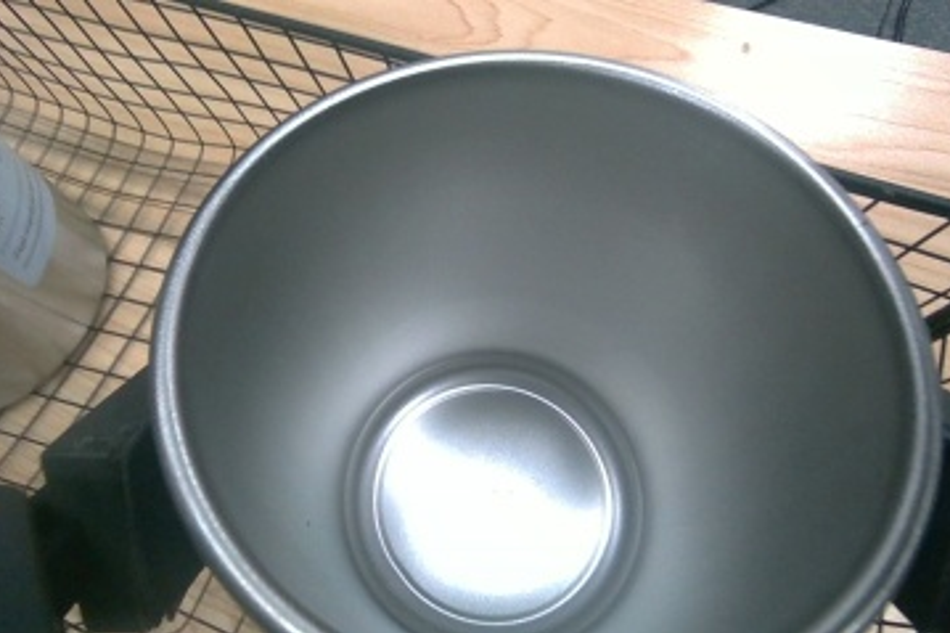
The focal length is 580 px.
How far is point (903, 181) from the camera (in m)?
0.192
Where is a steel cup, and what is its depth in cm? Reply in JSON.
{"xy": [535, 345], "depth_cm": 12.1}
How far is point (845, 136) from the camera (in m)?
0.201
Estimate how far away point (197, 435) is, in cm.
6.1
